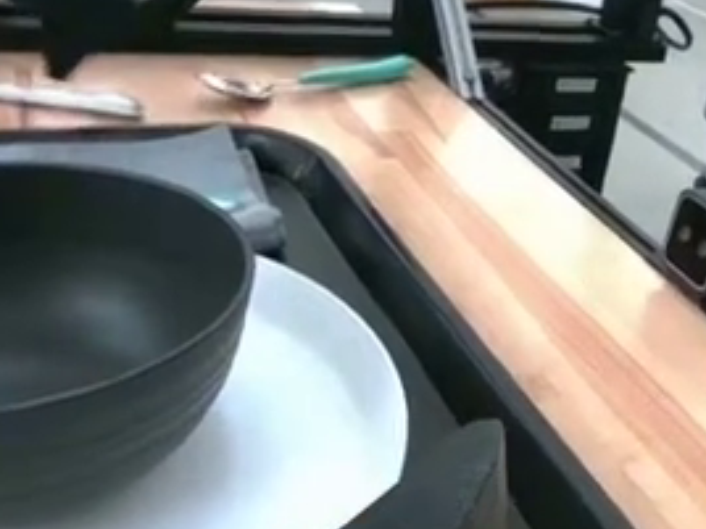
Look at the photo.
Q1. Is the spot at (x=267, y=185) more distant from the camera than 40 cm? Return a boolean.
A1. True

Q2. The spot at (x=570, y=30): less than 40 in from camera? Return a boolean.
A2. True

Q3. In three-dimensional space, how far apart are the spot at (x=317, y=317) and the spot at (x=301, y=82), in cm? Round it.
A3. Estimated: 37 cm.

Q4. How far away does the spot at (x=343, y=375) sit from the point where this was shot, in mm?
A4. The camera is 351 mm from the spot at (x=343, y=375).

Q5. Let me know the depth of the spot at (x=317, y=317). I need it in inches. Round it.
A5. Roughly 15 in from the viewpoint.

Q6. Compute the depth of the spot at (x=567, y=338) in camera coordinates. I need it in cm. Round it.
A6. Somewhere near 41 cm.

